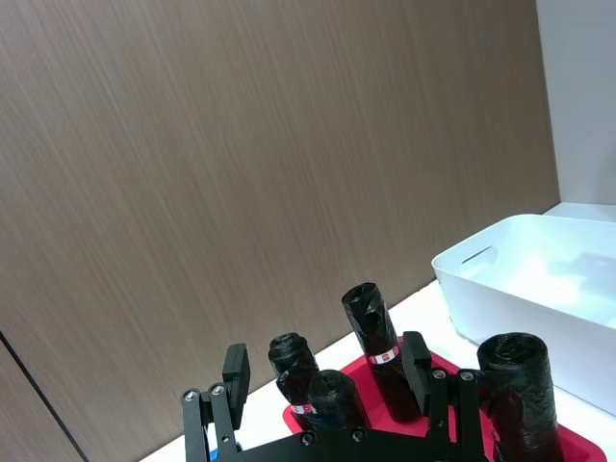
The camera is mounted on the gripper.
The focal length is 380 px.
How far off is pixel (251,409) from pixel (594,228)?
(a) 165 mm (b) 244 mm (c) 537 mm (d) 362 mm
(c) 537 mm
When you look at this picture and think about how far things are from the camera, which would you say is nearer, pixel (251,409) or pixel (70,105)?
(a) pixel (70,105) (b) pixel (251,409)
(a) pixel (70,105)
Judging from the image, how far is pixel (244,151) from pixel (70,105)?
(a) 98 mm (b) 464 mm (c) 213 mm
(c) 213 mm
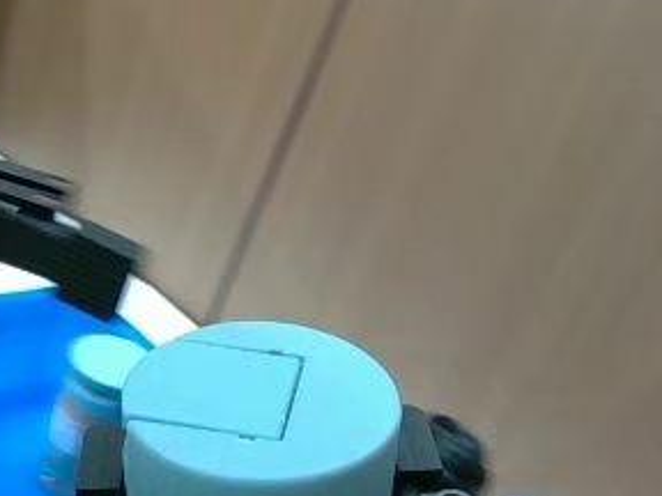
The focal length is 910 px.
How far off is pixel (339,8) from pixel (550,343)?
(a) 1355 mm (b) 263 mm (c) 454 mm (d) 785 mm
(b) 263 mm
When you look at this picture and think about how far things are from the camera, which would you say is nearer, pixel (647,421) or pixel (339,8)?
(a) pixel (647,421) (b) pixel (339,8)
(a) pixel (647,421)
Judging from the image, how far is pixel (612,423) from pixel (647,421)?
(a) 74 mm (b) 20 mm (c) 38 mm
(b) 20 mm
